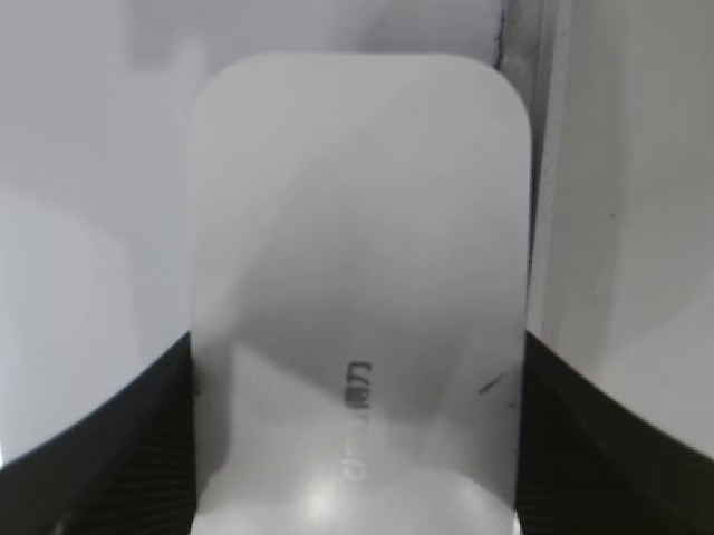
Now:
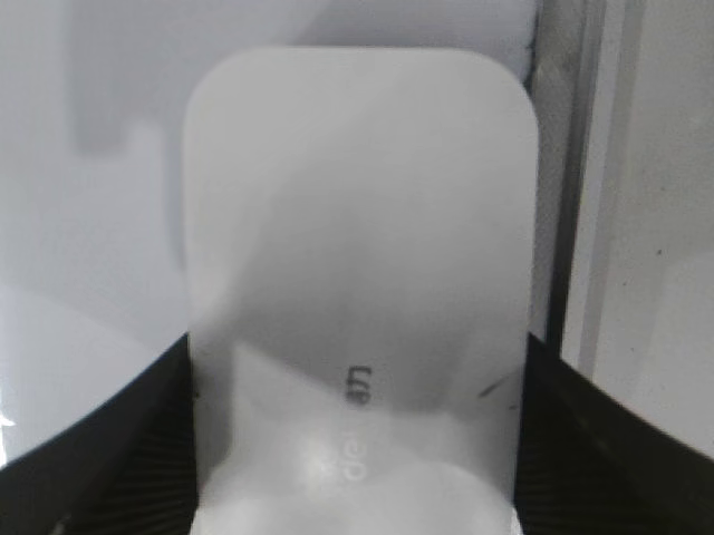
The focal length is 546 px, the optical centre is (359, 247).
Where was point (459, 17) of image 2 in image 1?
[439, 14]
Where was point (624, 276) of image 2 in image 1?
[580, 232]
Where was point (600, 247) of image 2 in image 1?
[560, 207]
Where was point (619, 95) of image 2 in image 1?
[571, 78]
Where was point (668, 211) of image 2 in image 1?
[616, 175]
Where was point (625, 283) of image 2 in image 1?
[582, 238]
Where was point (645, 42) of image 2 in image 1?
[591, 35]
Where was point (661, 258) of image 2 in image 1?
[611, 216]
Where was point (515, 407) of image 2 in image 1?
on the gripper
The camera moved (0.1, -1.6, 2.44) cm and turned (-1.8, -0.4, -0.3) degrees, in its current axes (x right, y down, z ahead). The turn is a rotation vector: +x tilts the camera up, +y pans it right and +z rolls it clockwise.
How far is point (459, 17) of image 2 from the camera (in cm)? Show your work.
In image 1: (439, 14)
Lens distortion: small
Corrected for the turn = (439, 14) rotated by (1.8, 0.4, 0.3) degrees = (445, -6)
Disparity in y = -6 - 17 = -23 px
Pixels from centre = -6 - 247 = -253 px
Depth = (focal length · move down - pixels from centre · move ahead) / disparity = (546 · (-1.6) - (-253) · 2.44) / (-23) = (-873.6 - (-617.32)) / (-23) = -256.28 / (-23) = 11.1 cm
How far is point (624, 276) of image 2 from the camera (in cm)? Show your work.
In image 1: (580, 232)
Lens distortion: small
Corrected for the turn = (580, 232) rotated by (1.8, 0.4, 0.3) degrees = (585, 216)
Disparity in y = 216 - 276 = -60 px
Pixels from centre = 216 - 247 = -31 px
Depth = (focal length · move down - pixels from centre · move ahead) / disparity = (546 · (-1.6) - (-31) · 2.44) / (-60) = (-873.6 - (-75.64)) / (-60) = -797.96 / (-60) = 13.3 cm
